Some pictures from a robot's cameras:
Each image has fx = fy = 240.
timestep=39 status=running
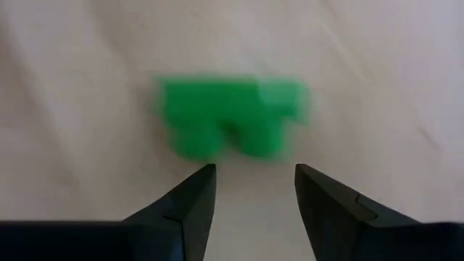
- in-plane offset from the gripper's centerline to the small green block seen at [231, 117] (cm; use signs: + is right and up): -1.2, 2.6
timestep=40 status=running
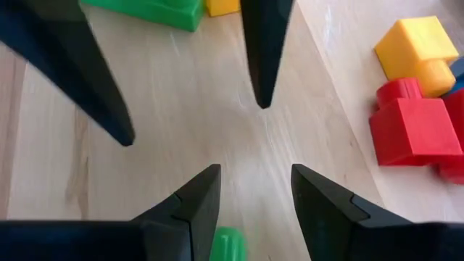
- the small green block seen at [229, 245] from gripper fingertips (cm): 4.9
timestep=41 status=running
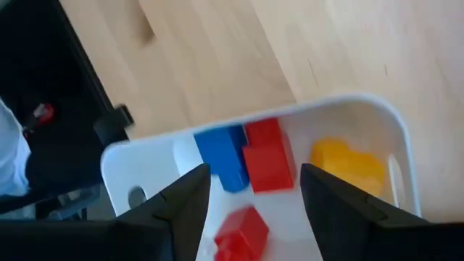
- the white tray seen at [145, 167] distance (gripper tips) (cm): 13.6
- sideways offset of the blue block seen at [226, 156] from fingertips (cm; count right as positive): -1.7
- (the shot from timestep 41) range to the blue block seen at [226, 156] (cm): 18.8
